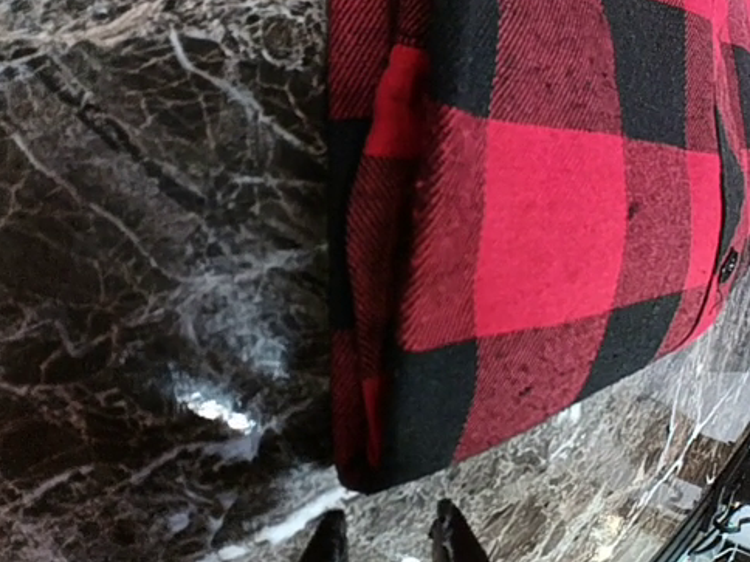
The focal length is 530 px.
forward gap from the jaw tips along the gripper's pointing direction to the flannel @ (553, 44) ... 3.6 centimetres
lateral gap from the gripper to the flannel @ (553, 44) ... 3.0 centimetres right
